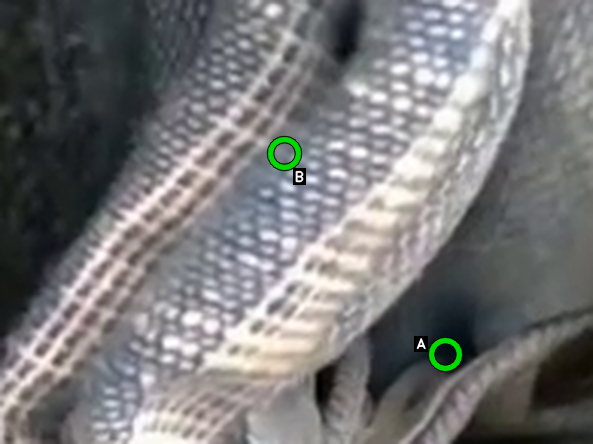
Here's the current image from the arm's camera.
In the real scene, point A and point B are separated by 3.4cm, point to point.
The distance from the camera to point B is 7.3cm.
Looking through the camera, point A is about 9.8cm away.
